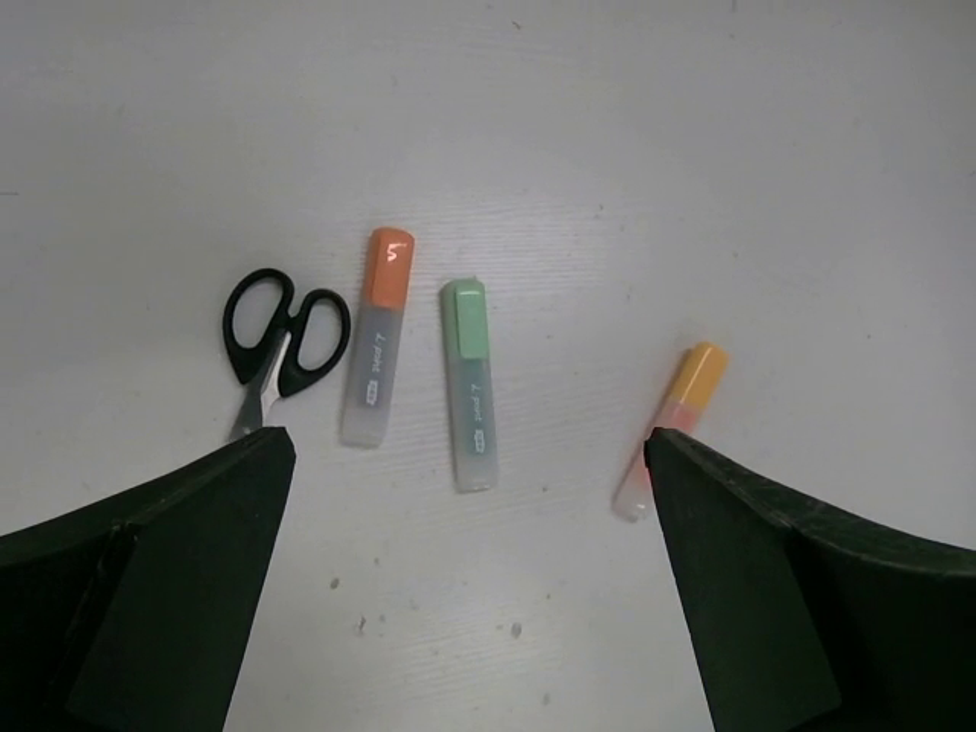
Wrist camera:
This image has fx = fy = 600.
**How wide is the highlighter at pixel column 391, row 244, so I know how far to open the claw?**
approx. 2.2 centimeters

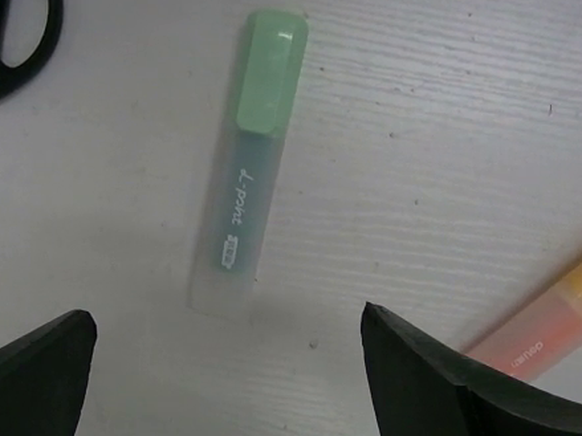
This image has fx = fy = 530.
**How wide is the green cap at pixel column 279, row 32, so I know how far to open the claw?**
approx. 2.3 centimeters

